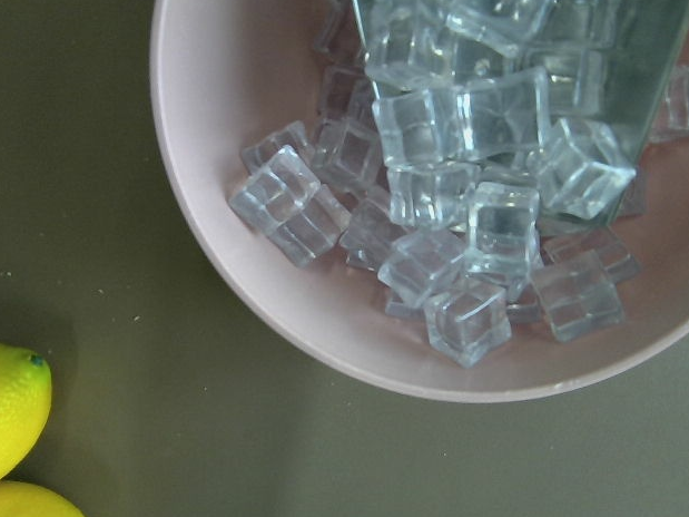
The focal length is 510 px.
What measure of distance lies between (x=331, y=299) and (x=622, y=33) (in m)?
0.133

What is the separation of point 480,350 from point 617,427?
5.19 inches

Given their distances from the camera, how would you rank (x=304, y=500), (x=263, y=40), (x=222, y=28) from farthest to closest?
(x=304, y=500), (x=263, y=40), (x=222, y=28)

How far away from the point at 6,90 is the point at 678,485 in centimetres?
40.2

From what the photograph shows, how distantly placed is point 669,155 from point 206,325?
0.741 feet

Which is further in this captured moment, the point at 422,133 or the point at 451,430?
the point at 451,430

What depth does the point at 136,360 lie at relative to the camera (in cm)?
27.9

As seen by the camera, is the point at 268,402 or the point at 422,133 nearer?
the point at 422,133

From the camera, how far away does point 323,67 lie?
9.21 inches

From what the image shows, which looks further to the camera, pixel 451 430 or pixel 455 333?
pixel 451 430

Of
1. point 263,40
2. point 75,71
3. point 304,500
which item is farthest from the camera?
point 304,500

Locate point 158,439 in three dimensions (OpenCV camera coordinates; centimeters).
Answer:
(-10.2, 9.9, 28.4)

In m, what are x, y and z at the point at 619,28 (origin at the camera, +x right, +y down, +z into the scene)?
(0.085, -0.071, 0.158)

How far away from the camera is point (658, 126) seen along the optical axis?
0.617 ft

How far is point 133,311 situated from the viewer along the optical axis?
0.275 m

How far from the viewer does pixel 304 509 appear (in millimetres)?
282

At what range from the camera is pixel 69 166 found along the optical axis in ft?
0.879

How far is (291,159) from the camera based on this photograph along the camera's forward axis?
18.8 centimetres

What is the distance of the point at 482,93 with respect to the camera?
0.511 feet

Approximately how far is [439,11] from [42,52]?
0.210 metres

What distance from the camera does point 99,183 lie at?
0.268m

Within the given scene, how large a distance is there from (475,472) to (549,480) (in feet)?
0.125

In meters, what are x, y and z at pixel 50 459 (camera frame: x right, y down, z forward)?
(-0.165, 0.113, 0.291)
